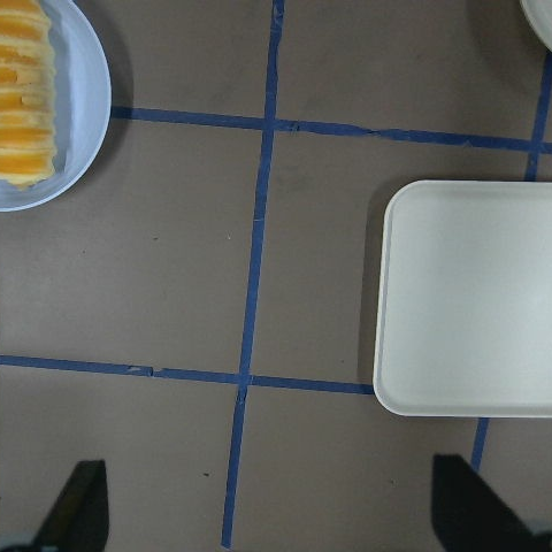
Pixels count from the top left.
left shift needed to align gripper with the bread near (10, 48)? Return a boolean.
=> true
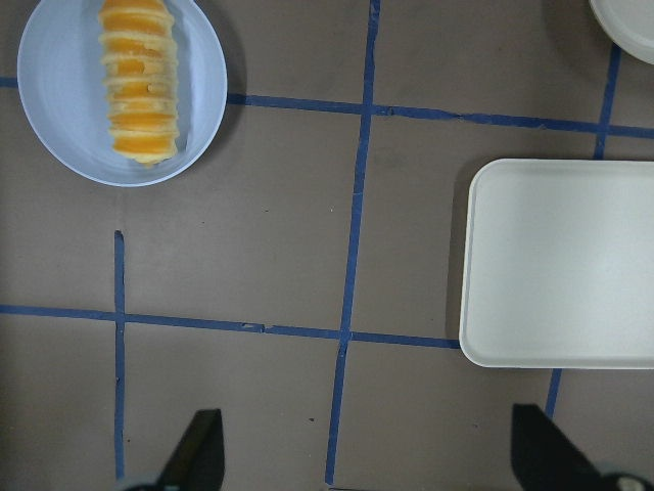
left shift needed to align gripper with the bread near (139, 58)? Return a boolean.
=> true
